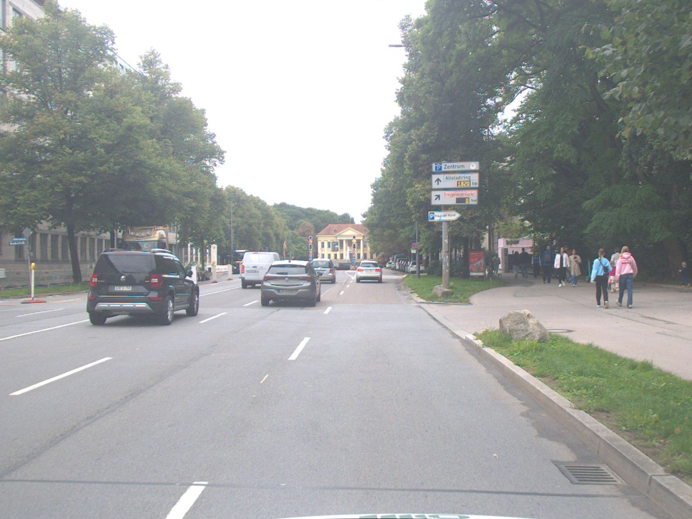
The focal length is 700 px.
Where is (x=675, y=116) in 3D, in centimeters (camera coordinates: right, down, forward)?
(268, -110, 555)

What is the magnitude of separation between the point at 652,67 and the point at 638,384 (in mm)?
3678

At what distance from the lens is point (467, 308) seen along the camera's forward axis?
22.1m

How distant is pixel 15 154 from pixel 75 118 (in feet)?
13.2

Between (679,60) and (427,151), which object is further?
(427,151)

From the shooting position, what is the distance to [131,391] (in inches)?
323

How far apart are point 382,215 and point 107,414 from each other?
45.9 metres

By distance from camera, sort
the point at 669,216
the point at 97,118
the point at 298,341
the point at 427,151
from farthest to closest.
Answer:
1. the point at 97,118
2. the point at 427,151
3. the point at 669,216
4. the point at 298,341

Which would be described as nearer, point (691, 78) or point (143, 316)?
point (691, 78)

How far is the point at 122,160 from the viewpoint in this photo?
160ft

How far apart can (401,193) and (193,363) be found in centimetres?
3332

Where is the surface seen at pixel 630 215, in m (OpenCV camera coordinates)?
(11.54, -1.70, 27.86)

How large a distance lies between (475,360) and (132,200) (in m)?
37.5

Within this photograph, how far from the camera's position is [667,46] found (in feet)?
15.0

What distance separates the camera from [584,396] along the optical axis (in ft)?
23.2

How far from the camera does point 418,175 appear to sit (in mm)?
41356

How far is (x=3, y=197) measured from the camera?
40.6 meters

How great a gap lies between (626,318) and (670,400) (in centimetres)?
1118

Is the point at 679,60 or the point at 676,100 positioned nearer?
the point at 679,60

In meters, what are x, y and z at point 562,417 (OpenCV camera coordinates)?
(2.10, 1.45, 6.68)

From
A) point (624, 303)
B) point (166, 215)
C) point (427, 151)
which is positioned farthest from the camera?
point (166, 215)

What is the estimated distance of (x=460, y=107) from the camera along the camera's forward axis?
35.6 meters

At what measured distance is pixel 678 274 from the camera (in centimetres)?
3001
